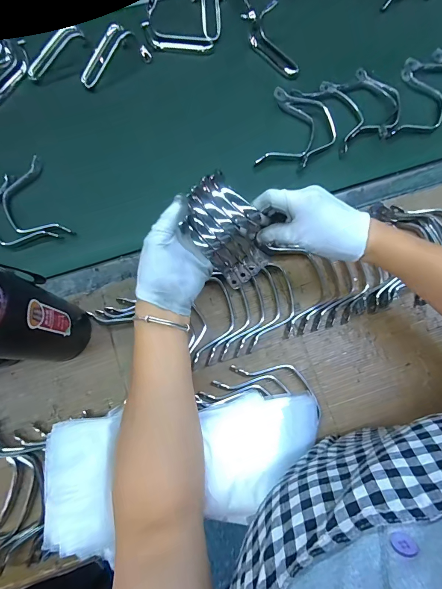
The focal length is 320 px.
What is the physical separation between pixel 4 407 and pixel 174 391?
25.4 cm

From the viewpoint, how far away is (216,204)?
35.9 cm

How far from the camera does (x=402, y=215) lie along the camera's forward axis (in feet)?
1.55

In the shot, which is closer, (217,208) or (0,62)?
(217,208)

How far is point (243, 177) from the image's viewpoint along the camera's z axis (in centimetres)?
52.0

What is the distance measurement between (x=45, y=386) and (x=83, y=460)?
0.447 feet

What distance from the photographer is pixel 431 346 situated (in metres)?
0.43

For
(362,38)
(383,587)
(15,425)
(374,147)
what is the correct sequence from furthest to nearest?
(362,38)
(374,147)
(15,425)
(383,587)

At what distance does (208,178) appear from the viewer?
37.2cm

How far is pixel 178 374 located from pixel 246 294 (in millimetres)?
163

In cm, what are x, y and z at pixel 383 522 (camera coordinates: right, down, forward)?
(9.4, 13.2, 18.6)

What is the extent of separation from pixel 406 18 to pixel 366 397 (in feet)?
2.32

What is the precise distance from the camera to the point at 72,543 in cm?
30.6

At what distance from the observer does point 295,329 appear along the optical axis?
435 mm

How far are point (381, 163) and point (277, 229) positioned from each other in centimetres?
28.3

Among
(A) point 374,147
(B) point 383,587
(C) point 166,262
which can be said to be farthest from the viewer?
(A) point 374,147

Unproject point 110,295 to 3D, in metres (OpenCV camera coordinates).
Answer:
(-0.155, 0.001, 0.449)

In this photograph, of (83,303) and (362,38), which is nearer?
(83,303)

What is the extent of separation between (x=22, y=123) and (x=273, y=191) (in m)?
0.47

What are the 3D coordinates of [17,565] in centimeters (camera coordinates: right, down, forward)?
(-23.1, 30.8, 36.4)

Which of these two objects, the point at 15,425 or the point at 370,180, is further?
the point at 370,180

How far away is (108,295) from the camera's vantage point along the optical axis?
1.472ft

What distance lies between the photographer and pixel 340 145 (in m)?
0.51
